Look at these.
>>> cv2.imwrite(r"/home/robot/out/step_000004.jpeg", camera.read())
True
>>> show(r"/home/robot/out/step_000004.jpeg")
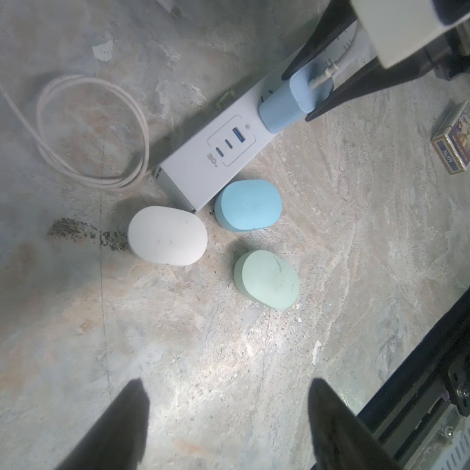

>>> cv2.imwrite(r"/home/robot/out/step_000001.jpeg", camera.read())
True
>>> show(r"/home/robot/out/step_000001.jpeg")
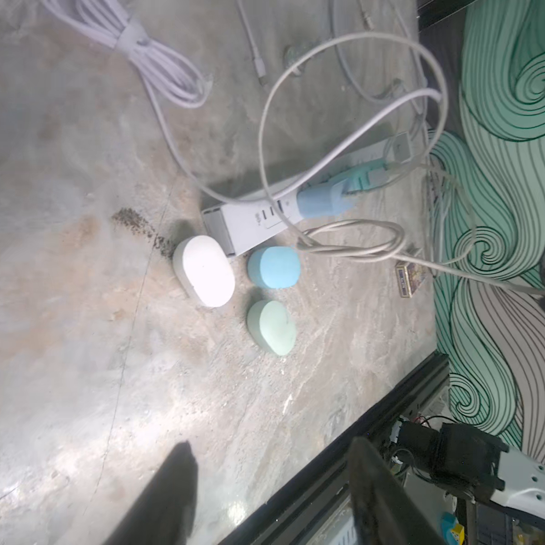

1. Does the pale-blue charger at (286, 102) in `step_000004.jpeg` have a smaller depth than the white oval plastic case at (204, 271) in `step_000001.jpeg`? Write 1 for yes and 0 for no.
1
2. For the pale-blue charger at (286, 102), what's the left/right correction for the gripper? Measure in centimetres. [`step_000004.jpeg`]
4.5 centimeters to the right
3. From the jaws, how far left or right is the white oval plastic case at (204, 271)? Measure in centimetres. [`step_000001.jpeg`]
5.4 centimeters to the left
